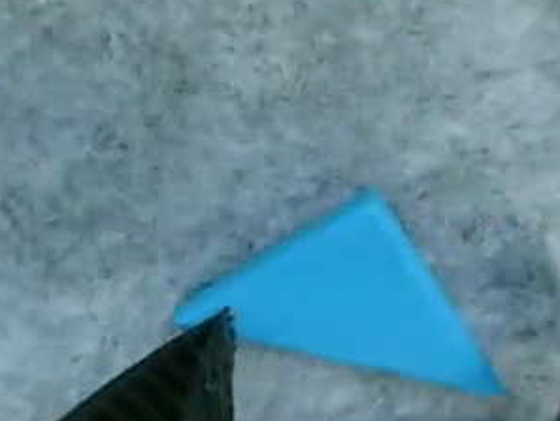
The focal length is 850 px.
Tell me how far into the scene the blue triangle at (327, 297) sits, measured from the camera. Reply in plain English.
=> It's about 4.6 inches away.
Based on this photo, what's the distance between the spot at pixel (534, 134) and the blue triangle at (327, 297)? Reply in plain English.
=> My estimate is 1.5 inches.
How far is the spot at pixel (46, 242) from where the picture was taken? Reply in plain English.
=> The camera is 4.9 inches from the spot at pixel (46, 242).
Where along the depth axis is the spot at pixel (266, 144), counting from the camera? Reply in plain English.
=> 4.7 inches.
Using depth, how far is the spot at pixel (46, 242) from the spot at pixel (6, 210)? Reply in plain English.
=> Looks like 0.3 inches.
Taking 3 inches as the threshold, is the spot at pixel (159, 361) beyond it from the camera? Yes or no?
=> Yes.
Estimate the camera's range to the spot at pixel (6, 210). Reply in plain English.
=> The depth is 4.8 inches.
